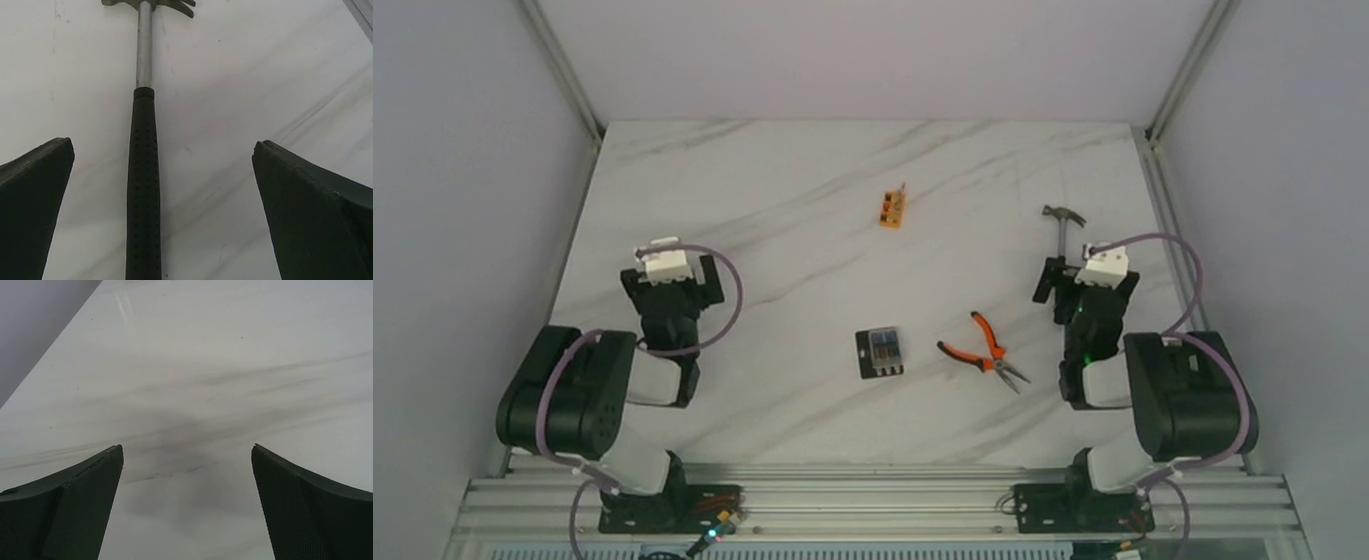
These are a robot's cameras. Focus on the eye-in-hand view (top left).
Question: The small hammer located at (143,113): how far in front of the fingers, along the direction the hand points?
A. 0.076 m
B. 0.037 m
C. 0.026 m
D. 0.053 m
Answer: D

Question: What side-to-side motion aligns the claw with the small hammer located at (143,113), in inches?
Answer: left by 0.5 in

